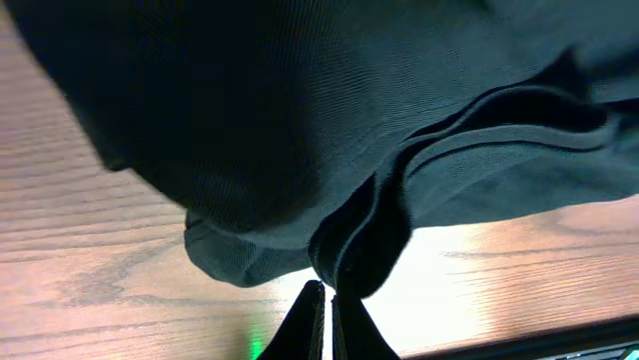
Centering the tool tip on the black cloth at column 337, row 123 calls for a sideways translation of 0.8 centimeters right.
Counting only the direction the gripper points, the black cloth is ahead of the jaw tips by 6.9 centimeters.
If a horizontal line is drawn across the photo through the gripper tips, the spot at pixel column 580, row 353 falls below it.
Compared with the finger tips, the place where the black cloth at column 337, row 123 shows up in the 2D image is higher.
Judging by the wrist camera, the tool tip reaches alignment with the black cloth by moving up.
